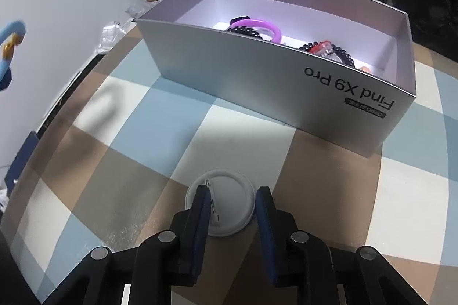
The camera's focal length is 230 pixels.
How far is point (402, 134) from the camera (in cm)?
13.3
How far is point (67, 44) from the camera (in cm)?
70.7
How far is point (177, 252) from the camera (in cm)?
7.1
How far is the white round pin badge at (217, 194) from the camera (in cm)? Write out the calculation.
Real size ≈ 4.0 cm
Edges: (201, 174), (245, 227)
Size in the image = √((245 − 201)² + (227 − 174)²) = 69 px
Distance from the camera = focal length × real size / size in the image = 230 × 4.0 / 69 = 13.3 cm
